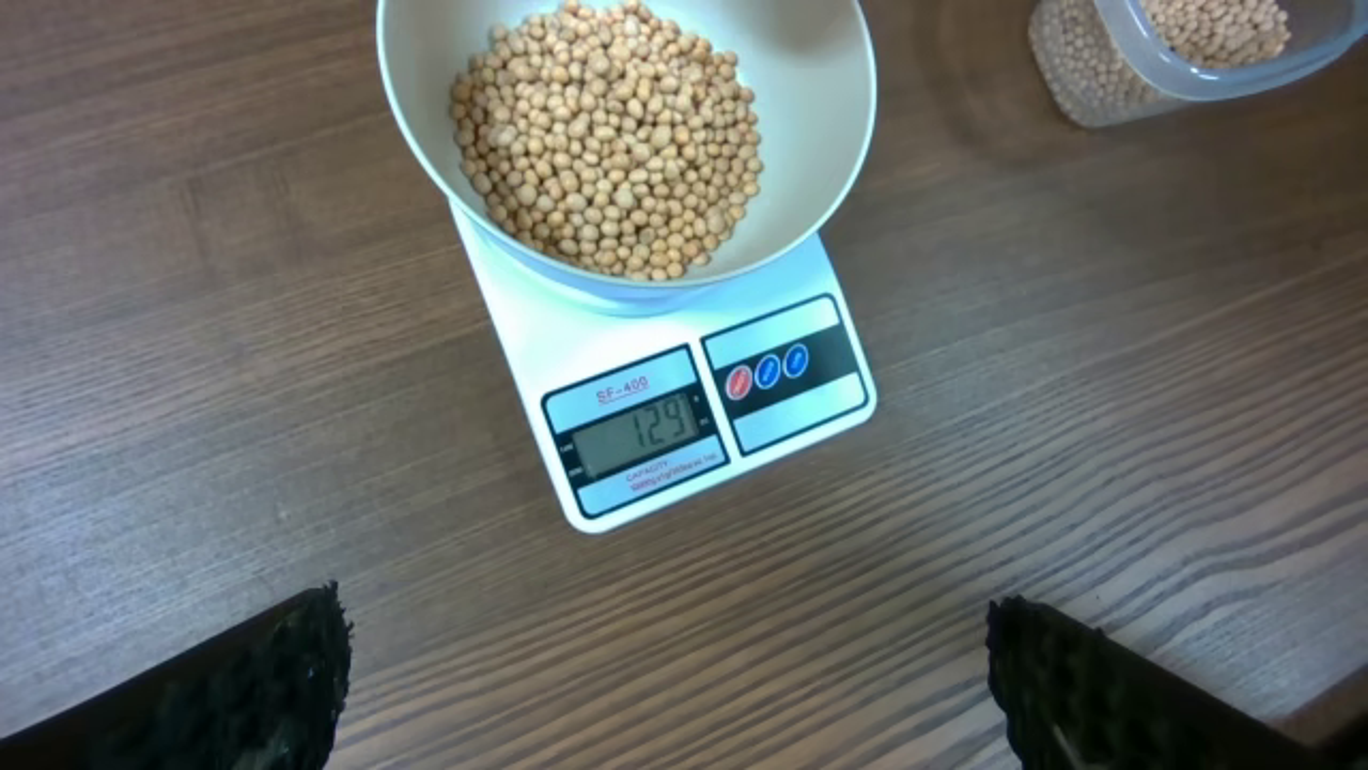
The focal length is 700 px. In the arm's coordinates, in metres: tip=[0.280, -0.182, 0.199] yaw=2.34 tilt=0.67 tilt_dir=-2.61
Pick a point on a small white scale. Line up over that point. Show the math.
Small white scale: pixel (676, 394)
Going straight down, the gripper lands at: (593, 557)
Offset right in the image ≈ 0.032 m
Offset up in the image ≈ 0.069 m
Image right, in the arm's axes = (cos(yaw), sin(yaw)) = (cos(2.34), sin(2.34)) = (-0.696, 0.718)
Image up, in the arm's axes = (-sin(yaw), cos(yaw)) = (-0.718, -0.696)
Move = offset right * image right + offset up * image up = 0.032 * (-0.696, 0.718) + 0.069 * (-0.718, -0.696) = (-0.072, -0.025) m
New position = tip + move = (0.280, -0.182) + (-0.072, -0.025) = (0.208, -0.207) m
Distance to move = sqrt((-0.072)^2 + (-0.025)^2) = 0.076 m
Lined up already (within 0.02 m)? 0.076 >= 0.02, so no
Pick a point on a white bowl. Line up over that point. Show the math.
White bowl: pixel (800, 43)
Going straight down, the gripper lands at: (593, 557)
Offset right in the image ≈ 0.071 m
Offset up in the image ≈ 0.201 m
Image right, in the arm's axes = (cos(yaw), sin(yaw)) = (cos(2.34), sin(2.34)) = (-0.696, 0.718)
Image up, in the arm's axes = (-sin(yaw), cos(yaw)) = (-0.718, -0.696)
Move = offset right * image right + offset up * image up = 0.071 * (-0.696, 0.718) + 0.201 * (-0.718, -0.696) = (-0.194, -0.089) m
New position = tip + move = (0.280, -0.182) + (-0.194, -0.089) = (0.086, -0.271) m
Distance to move = sqrt((-0.194)^2 + (-0.089)^2) = 0.213 m
Lined up already (within 0.02 m)? 0.213 >= 0.02, so no
